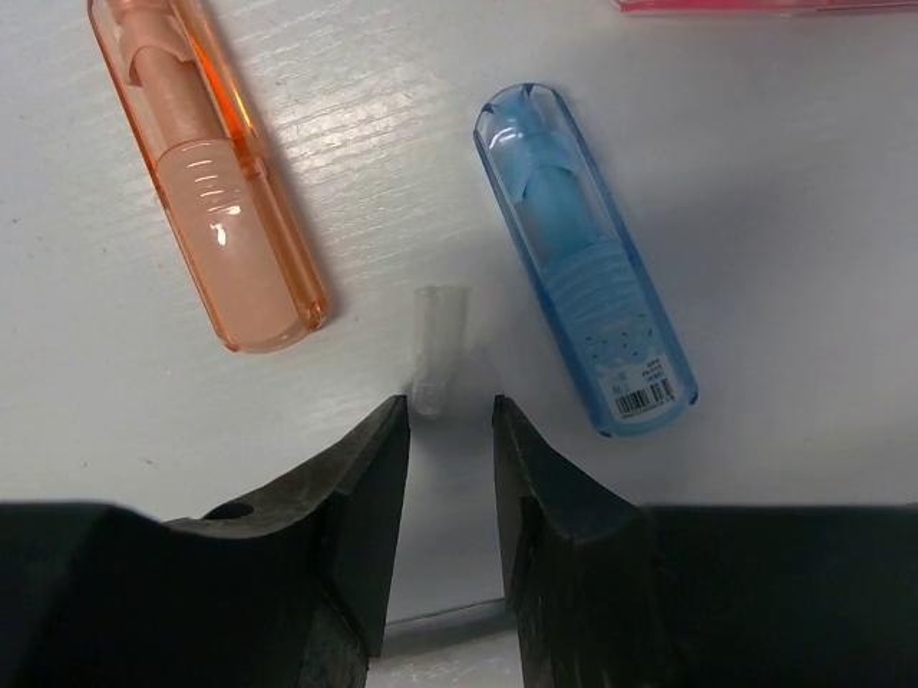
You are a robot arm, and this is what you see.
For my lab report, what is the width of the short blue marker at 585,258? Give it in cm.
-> 2.4 cm
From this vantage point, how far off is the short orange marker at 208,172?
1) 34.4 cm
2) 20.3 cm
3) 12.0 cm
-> 3) 12.0 cm
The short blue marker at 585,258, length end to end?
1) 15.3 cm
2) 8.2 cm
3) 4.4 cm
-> 2) 8.2 cm
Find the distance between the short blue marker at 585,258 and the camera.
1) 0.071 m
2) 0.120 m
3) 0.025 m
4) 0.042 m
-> 2) 0.120 m
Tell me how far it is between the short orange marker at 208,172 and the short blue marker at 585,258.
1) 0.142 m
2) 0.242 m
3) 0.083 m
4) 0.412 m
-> 3) 0.083 m
